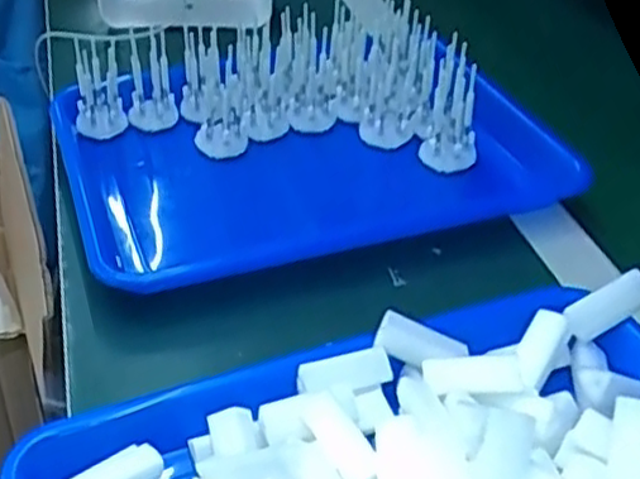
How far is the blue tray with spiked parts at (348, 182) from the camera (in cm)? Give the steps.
Endpoints: (70, 189), (591, 182)
True span ≈ 36.8 cm
Span in the image = √((591 - 70)² + (189 - 182)²) = 521 px
Focal length ≈ 830 px
Depth = focal length · true span / span in the image = 830 · 36.8 / 521 = 58.6 cm
